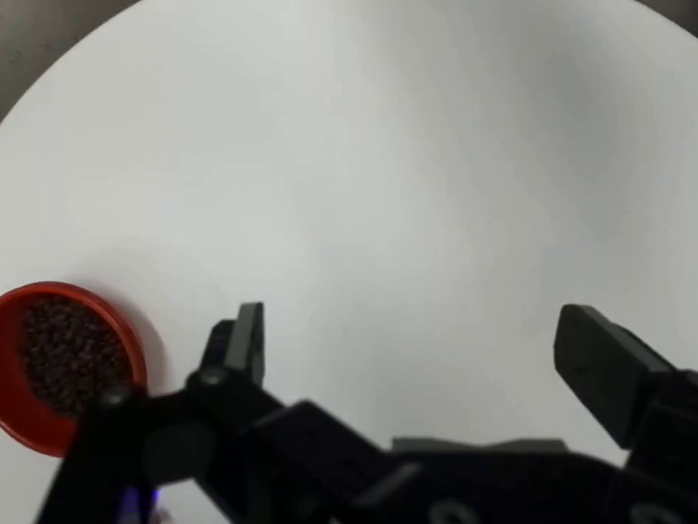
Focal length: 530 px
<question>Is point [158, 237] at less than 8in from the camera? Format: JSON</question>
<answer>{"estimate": false}</answer>
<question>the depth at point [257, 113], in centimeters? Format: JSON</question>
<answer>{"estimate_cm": 44.9}</answer>
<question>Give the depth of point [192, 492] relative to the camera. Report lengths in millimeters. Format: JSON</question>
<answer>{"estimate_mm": 540}</answer>
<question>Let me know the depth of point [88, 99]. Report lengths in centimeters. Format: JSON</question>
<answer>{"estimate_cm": 45.9}</answer>
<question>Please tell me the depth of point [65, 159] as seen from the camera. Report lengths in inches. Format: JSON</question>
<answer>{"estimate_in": 18.6}</answer>
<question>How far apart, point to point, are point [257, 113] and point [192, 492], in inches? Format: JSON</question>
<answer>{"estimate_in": 15.2}</answer>
